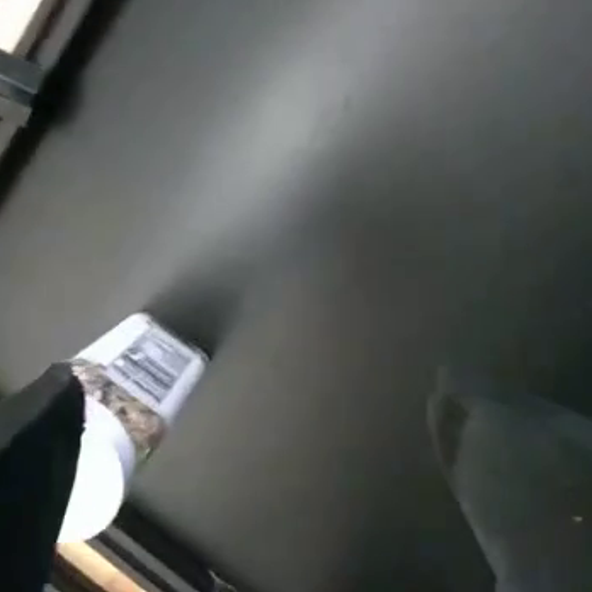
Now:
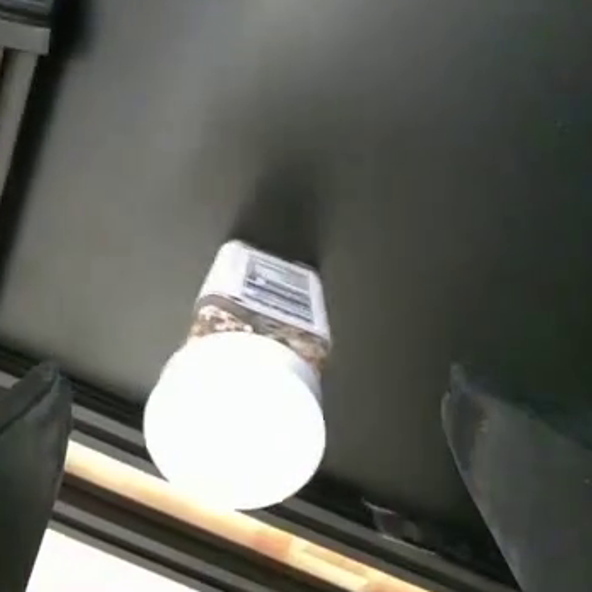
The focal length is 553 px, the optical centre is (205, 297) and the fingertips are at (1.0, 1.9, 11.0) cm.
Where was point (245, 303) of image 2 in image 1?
[108, 372]
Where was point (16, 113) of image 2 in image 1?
out of view
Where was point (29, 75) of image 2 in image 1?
[8, 140]
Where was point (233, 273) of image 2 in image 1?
[119, 343]
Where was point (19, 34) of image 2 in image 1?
[6, 108]
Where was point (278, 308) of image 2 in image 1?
[136, 383]
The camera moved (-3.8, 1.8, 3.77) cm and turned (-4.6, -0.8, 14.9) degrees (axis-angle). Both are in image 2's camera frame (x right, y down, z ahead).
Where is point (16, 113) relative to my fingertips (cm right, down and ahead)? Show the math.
Match in image 1: out of view, so can't triangulate
Depth by eye ≈ 22.2 cm
Right of the camera ≈ -7.7 cm
Down from the camera ≈ -7.5 cm
Offset = (right, down, depth) - fingertips = (-7.7, -7.5, 22.2) - (1.0, 1.9, 11.0) = (-8.7, -9.4, 11.2) cm
Between the fingers? no
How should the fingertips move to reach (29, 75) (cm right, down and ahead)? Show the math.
Match in image 1: (8, 140)
Lens distortion: small
Corrected for the turn = (8, 140) rotated by (4.6, 0.8, -14.9) degrees = (-28, 149)
Shift in y = 149 - 75 = 74 px
Pixels from centre = 149 - 297 = -148 px
Depth = (focal length · move down - pixels from centre · move ahead) / shift = (553 · 1.8 - (-148) · 3.77) / 74 = (995.4 - (-557.96)) / 74 = 1553.36 / 74 = 21.0 cm
Right of the camera = (x - centre x) · depth / focal length = (29 - 205) · 21.0 / 553 = -6.7 cm
Down from the camera = (y - centre y) · depth / focal length = (75 - 297) · 21.0 / 553 = -8.4 cm
Offset = (right, down, depth) - fingertips = (-6.7, -8.4, 21.0) - (1.0, 1.9, 11.0) = (-7.7, -10.3, 10.0) cm
Between the fingers? no
